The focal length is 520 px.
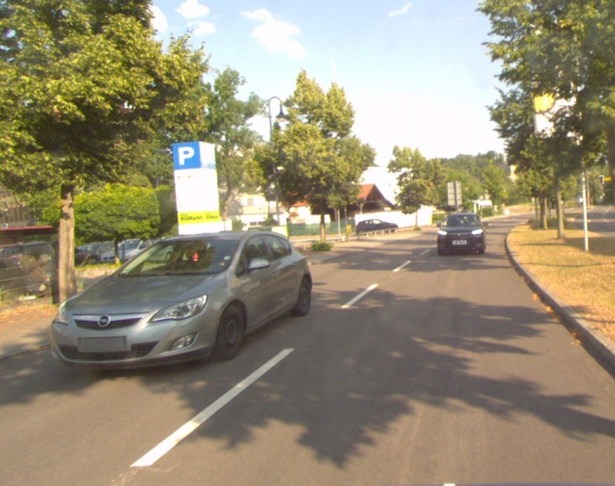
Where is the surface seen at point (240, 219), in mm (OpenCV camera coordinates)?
(-8339, -3491, 79690)

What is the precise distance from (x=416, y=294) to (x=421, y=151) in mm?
38401

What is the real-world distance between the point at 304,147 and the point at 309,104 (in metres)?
4.80

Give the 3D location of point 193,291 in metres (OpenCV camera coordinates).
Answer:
(-1.17, 0.54, 6.52)

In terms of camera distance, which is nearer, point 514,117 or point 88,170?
point 88,170

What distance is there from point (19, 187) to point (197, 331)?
20.0 ft

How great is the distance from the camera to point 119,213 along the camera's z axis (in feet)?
74.2

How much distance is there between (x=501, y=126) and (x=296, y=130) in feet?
29.9

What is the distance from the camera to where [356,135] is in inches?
1027

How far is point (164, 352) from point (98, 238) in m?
18.8

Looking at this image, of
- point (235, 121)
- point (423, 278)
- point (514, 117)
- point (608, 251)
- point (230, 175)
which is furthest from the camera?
point (230, 175)

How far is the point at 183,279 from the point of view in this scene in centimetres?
830

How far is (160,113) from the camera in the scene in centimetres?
1254

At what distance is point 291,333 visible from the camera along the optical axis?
8.24 metres

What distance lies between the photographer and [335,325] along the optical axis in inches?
338

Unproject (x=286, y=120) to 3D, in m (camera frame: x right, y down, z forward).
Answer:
(-0.66, -5.38, 23.83)

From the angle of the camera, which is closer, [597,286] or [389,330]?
[389,330]

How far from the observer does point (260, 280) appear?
717cm

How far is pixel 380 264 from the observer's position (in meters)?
18.3

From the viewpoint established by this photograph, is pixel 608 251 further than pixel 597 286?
Yes

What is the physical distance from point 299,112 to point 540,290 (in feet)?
60.3

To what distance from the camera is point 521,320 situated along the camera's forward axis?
7.66 m

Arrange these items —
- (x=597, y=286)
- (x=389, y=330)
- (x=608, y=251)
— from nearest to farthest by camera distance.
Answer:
(x=389, y=330), (x=597, y=286), (x=608, y=251)
